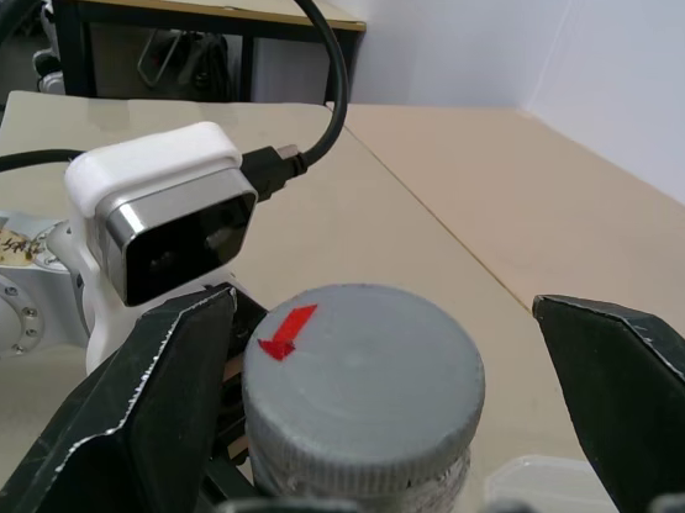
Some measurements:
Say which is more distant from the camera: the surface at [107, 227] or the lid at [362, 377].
surface at [107, 227]
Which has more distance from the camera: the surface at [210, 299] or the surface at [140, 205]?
surface at [140, 205]
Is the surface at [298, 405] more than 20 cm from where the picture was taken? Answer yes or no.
no
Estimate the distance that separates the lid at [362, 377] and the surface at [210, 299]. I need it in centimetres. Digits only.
3.1
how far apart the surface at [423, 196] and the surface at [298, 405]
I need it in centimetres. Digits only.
48.5
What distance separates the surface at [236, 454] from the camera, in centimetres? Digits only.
15.4
